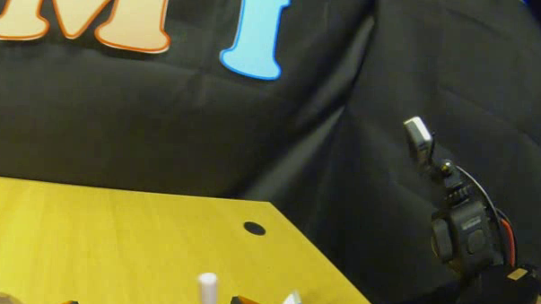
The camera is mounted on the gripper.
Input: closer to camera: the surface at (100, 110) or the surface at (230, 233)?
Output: That would be the surface at (100, 110).
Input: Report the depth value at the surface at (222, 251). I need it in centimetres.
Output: Depth: 52.0 centimeters.
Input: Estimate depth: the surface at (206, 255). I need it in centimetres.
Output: The camera is 48.7 centimeters from the surface at (206, 255).
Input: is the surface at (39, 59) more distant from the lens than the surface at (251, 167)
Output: No
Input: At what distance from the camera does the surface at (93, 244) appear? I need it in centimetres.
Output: Its depth is about 37.3 centimeters.
